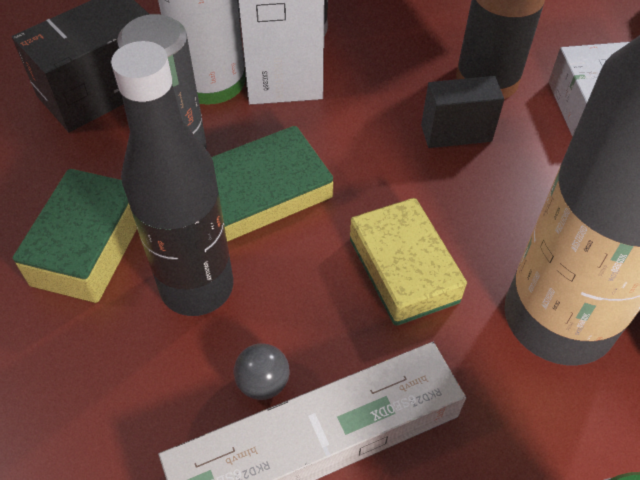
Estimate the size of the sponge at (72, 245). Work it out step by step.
Real size ≈ 10.2 cm
Edge pixels: (49, 290), (109, 177)
Size in the image = √((109 - 49)² + (290 - 177)²) = 128 px
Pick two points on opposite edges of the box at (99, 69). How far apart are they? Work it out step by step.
Real size ≈ 9.5 cm
Edge pixels: (72, 9), (116, 107)
Size in the image = √((116 - 72)² + (107 - 9)²) = 107 px
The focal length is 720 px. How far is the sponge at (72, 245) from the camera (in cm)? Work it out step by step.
Depth = focal length × real size / size in the image = 720 × 10.2 / 128 = 57.4 cm
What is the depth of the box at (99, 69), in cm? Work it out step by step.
Depth = focal length × real size / size in the image = 720 × 9.5 / 107 = 63.9 cm
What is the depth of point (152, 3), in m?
0.790
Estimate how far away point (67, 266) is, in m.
0.542
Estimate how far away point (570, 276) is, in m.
0.461
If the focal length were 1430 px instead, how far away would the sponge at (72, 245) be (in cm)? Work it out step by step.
Depth = focal length × real size / size in the image = 1430 × 10.2 / 128 = 114.0 cm
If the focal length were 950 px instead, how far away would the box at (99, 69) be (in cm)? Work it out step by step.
Depth = focal length × real size / size in the image = 950 × 9.5 / 107 = 84.3 cm
